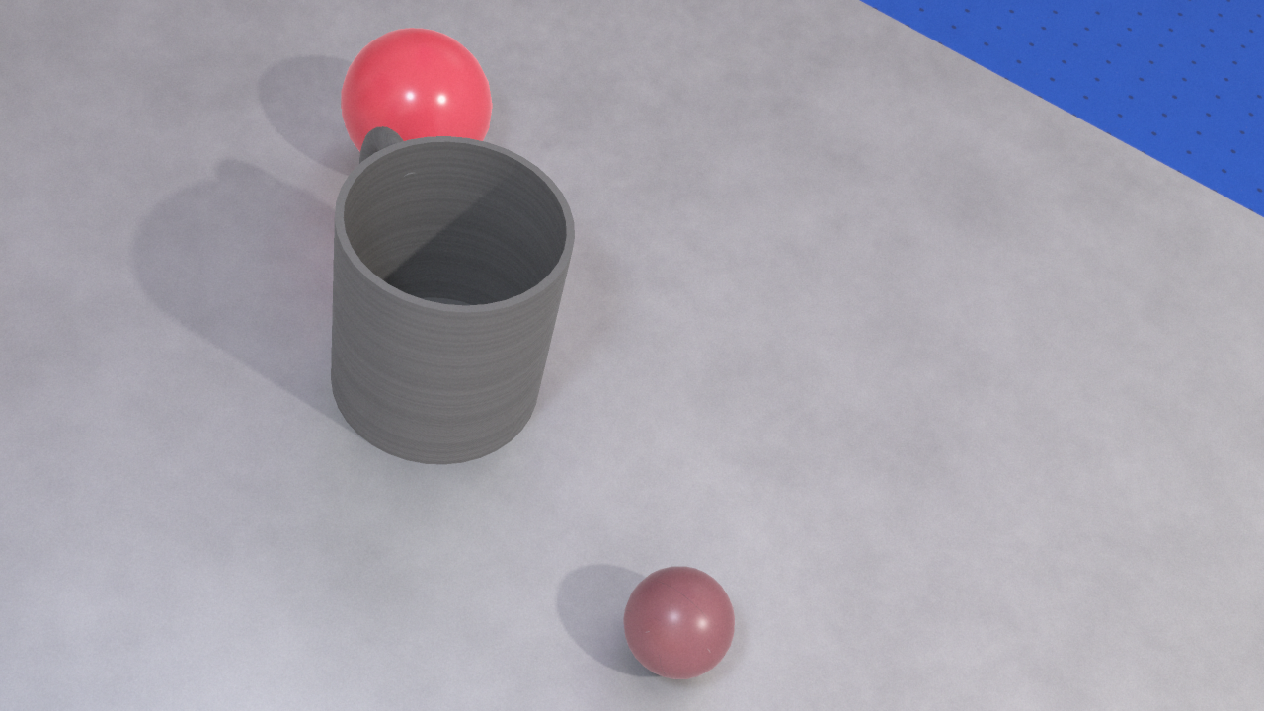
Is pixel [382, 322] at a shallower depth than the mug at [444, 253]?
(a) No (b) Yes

b

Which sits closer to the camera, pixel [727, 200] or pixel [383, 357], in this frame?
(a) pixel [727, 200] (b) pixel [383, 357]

b

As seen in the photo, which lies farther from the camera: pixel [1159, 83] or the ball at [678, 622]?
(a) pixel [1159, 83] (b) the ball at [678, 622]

a

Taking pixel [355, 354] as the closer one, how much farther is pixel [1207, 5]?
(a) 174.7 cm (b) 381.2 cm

a

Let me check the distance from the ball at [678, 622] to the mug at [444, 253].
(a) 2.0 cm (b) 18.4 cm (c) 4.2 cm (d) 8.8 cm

b

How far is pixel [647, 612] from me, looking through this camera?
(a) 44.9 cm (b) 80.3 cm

a

